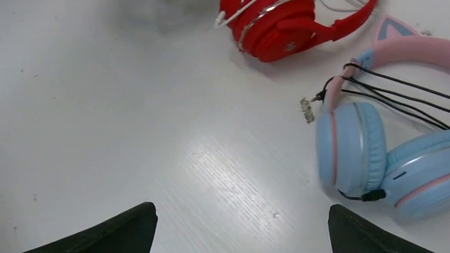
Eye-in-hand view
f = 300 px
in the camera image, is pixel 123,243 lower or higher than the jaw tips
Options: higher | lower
lower
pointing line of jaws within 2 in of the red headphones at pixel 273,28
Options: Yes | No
Yes
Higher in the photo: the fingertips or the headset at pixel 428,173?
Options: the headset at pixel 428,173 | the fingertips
the headset at pixel 428,173
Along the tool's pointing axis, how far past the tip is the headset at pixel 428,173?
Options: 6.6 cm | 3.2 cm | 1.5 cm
6.6 cm
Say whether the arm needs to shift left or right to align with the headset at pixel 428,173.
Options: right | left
right
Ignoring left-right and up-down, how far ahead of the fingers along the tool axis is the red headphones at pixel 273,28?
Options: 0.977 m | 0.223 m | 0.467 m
0.223 m
